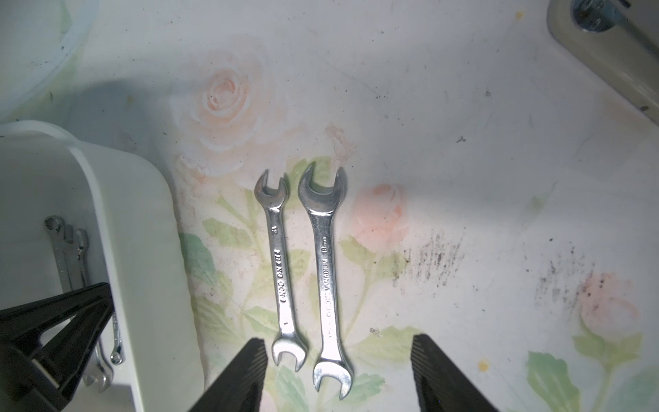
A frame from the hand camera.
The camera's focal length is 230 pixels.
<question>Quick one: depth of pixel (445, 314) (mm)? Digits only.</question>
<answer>173</answer>
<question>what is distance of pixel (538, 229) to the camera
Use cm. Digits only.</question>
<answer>15.8</answer>
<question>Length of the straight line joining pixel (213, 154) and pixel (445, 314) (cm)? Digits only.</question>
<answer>21.8</answer>
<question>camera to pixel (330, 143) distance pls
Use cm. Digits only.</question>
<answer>17.7</answer>
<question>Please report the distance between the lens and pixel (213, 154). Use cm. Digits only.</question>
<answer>19.3</answer>
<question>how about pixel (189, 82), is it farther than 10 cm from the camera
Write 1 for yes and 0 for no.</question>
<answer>1</answer>
